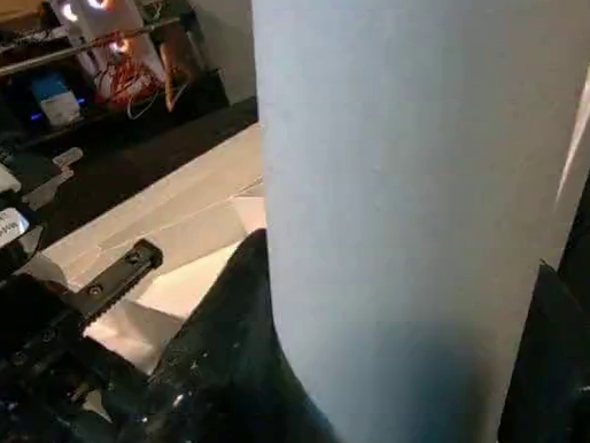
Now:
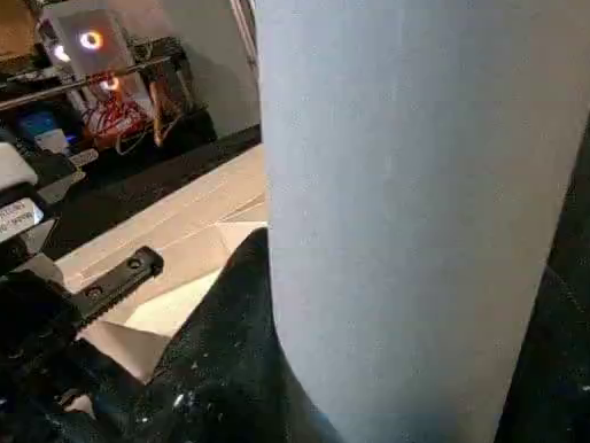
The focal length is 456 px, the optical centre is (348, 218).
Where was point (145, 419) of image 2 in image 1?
on the gripper
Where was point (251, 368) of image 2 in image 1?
on the gripper
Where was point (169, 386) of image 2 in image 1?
on the gripper
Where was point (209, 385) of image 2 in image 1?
on the gripper
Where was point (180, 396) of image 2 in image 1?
on the gripper
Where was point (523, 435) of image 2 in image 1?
on the gripper
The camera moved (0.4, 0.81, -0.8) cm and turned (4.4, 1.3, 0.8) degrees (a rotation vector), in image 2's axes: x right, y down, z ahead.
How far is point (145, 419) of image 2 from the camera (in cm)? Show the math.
Same point in image 1: it moves with the camera, so can't triangulate
Depth by eye: about 5.7 cm
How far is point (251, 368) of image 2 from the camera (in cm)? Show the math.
Same point in image 1: it moves with the camera, so can't triangulate
Depth by eye: about 6.4 cm
